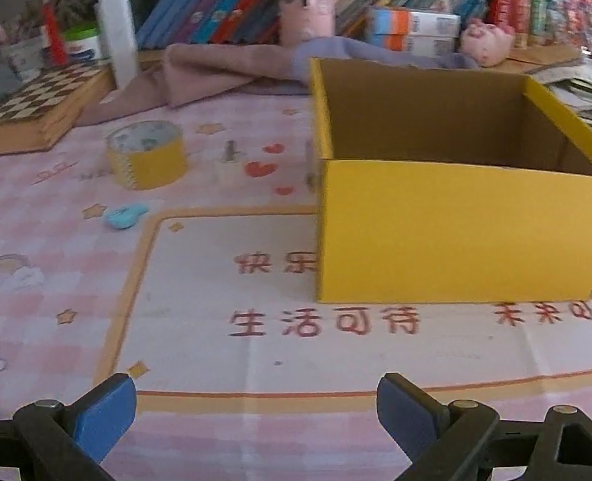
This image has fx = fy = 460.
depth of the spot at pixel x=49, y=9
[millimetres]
642 millimetres
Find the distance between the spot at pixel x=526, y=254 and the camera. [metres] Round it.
0.30 metres
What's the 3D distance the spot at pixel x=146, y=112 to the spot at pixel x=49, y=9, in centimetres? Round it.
30 centimetres
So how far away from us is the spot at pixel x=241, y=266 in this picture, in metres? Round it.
0.37 metres
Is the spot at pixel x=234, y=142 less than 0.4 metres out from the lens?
Nope
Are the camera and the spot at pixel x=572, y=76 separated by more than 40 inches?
Nope
